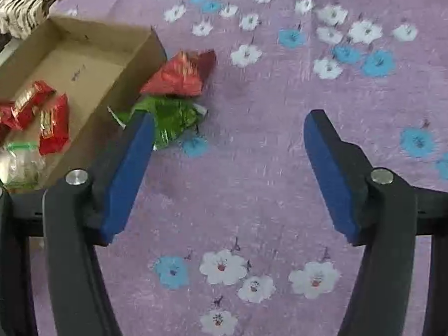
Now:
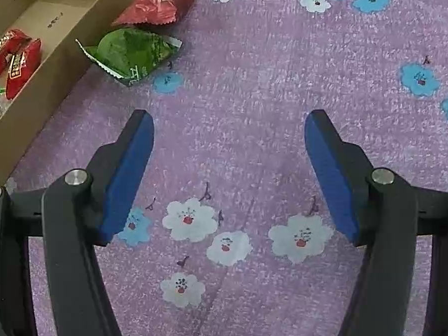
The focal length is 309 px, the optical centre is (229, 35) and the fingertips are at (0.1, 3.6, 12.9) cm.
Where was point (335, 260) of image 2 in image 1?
[343, 296]
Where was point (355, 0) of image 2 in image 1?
[363, 65]
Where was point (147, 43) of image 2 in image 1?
[175, 109]
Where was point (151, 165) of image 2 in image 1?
[186, 221]
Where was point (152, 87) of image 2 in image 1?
[182, 150]
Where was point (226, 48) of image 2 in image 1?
[247, 113]
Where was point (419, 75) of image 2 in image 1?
[418, 139]
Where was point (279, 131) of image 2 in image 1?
[295, 193]
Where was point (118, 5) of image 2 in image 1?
[144, 71]
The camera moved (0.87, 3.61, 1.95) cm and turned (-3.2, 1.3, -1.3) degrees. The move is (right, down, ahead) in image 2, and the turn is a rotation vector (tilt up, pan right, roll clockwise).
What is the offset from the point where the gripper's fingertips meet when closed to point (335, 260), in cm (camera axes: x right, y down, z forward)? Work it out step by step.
In image 1: (343, 296)
Lens distortion: too large to triangulate
Depth by eye ≈ 9.5 cm
Right of the camera ≈ 4.3 cm
Down from the camera ≈ 9.1 cm
From the fingertips = (right, down, depth) − fingertips = (4.3, 9.1, 9.5) − (0.1, 3.6, 12.9) = (4.2, 5.5, -3.4) cm
Between the fingers? no
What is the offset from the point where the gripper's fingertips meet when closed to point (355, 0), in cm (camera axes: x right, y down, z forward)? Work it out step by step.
In image 1: (363, 65)
Lens distortion: too large to triangulate
Depth by eye ≈ 19.5 cm
Right of the camera ≈ 8.5 cm
Down from the camera ≈ -2.3 cm
From the fingertips = (right, down, depth) − fingertips = (8.5, -2.3, 19.5) − (0.1, 3.6, 12.9) = (8.4, -5.9, 6.6) cm
Between the fingers? no
